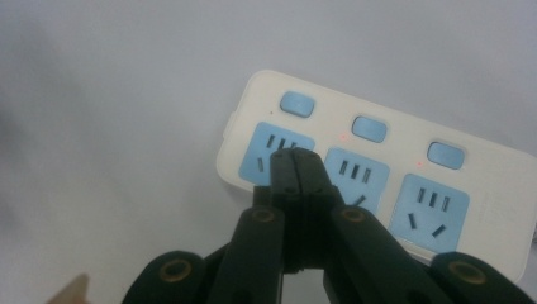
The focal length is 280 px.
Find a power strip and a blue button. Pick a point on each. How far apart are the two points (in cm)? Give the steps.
Power strip: at (442, 183), depth ~ 14.3 cm
Blue button: at (296, 104), depth ~ 15.8 cm
Gap across the image ~ 8.6 cm
Depth gap = 15.8 - 14.3 = 1.5 cm
Distance = sqrt(gap across the image**2 + depth gap**2) = sqrt(8.6**2 + 1.5**2) = 8.7 cm
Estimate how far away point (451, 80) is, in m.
0.183
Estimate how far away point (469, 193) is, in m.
0.141
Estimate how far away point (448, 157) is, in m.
0.145
